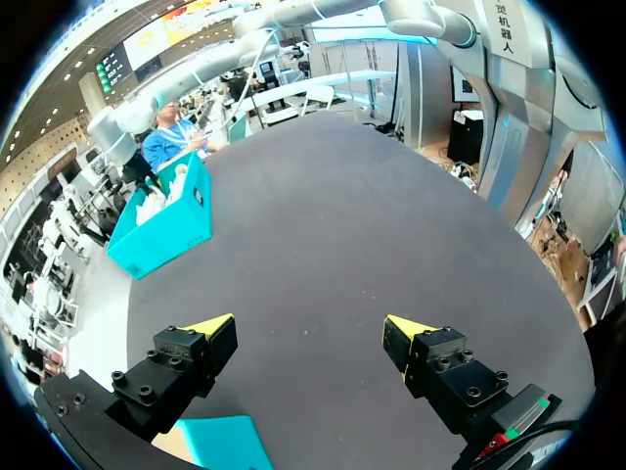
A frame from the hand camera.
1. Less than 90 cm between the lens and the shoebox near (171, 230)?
Yes.
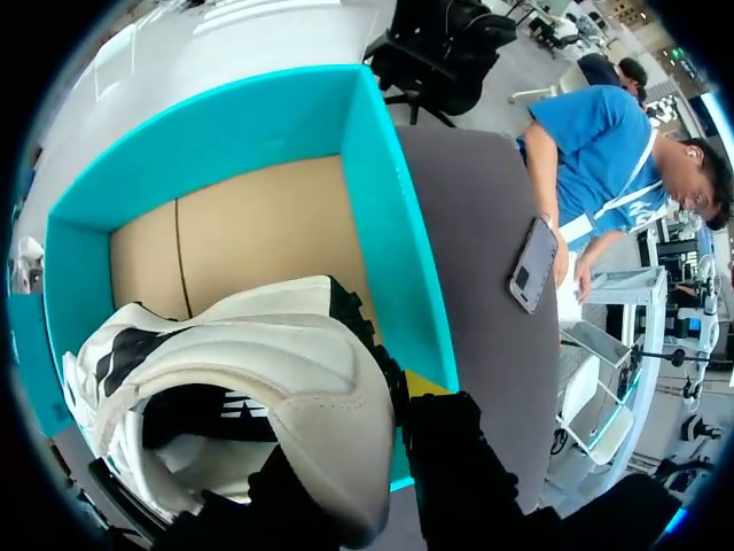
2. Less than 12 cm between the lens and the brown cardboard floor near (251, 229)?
No.
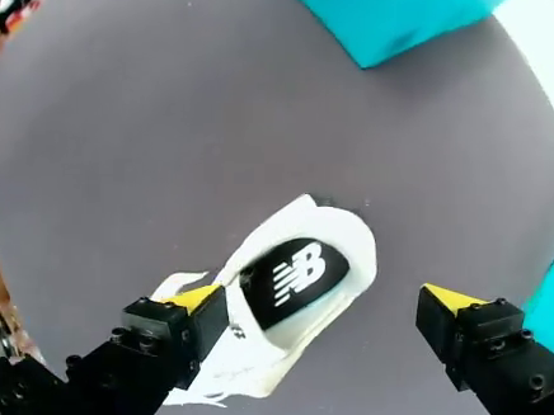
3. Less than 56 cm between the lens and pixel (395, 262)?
Yes.
